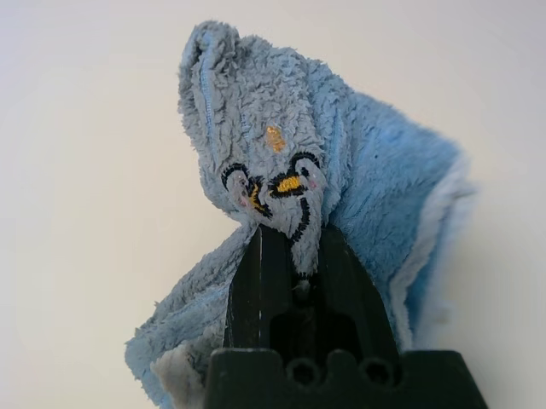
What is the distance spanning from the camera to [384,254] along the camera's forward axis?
4.41 inches

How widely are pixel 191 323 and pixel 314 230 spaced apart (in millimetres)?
48

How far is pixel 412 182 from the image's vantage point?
0.356ft

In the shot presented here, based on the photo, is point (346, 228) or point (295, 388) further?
point (346, 228)

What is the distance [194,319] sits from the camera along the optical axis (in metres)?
0.104

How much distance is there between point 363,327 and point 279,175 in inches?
2.05

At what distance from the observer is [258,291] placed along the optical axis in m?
0.084

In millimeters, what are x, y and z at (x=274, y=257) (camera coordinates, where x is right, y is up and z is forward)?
(2, -15, 96)

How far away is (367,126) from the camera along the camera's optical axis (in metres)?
0.114

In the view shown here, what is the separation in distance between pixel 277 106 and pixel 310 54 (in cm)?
10.6

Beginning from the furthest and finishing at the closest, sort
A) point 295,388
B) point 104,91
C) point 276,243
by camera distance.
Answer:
point 104,91 > point 276,243 > point 295,388

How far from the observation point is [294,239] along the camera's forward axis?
0.338 ft

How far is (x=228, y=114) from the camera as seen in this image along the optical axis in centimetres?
10.9

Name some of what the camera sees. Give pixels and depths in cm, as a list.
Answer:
- rag [341,170]: 11.1 cm

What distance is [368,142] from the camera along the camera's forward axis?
0.372 feet

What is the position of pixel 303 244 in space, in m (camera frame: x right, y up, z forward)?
(0.011, -0.012, 0.102)

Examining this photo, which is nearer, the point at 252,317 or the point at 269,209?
the point at 252,317

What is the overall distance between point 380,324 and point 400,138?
0.062 m
